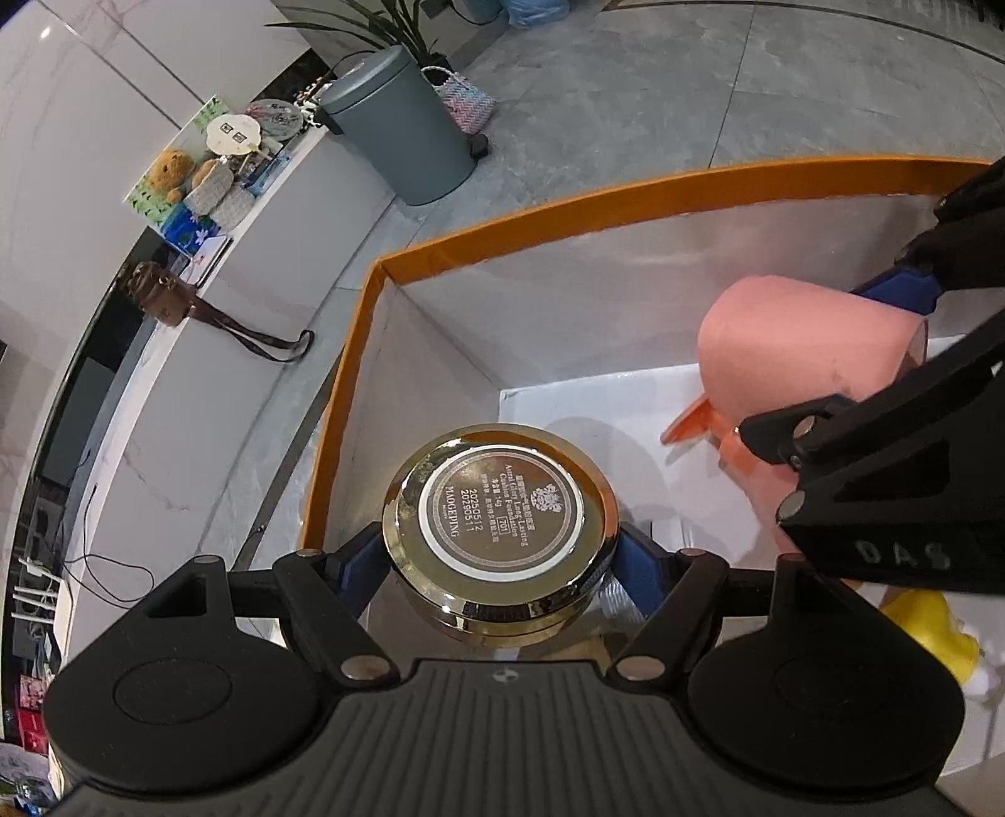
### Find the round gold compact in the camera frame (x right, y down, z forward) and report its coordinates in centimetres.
(-0.1, 2.6, 11.8)

